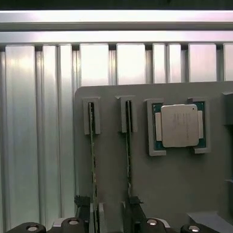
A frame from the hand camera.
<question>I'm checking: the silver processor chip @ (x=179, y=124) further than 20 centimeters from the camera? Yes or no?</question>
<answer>yes</answer>
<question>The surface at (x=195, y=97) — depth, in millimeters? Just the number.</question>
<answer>254</answer>
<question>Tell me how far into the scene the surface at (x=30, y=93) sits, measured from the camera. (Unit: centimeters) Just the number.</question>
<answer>25.0</answer>
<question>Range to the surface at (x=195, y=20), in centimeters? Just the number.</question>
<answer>27.4</answer>
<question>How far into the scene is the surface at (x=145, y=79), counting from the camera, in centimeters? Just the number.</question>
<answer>26.5</answer>
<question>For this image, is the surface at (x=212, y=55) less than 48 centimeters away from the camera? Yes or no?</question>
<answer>yes</answer>
